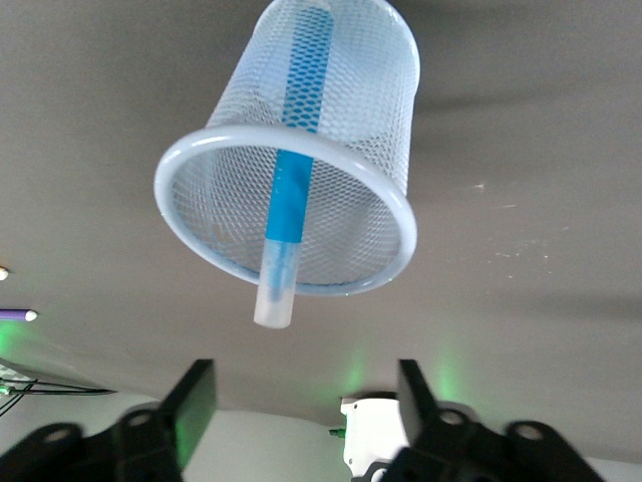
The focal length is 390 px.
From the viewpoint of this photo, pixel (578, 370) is 0.412m away.
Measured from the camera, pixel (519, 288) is 0.311m away.
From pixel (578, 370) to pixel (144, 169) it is 0.463m.
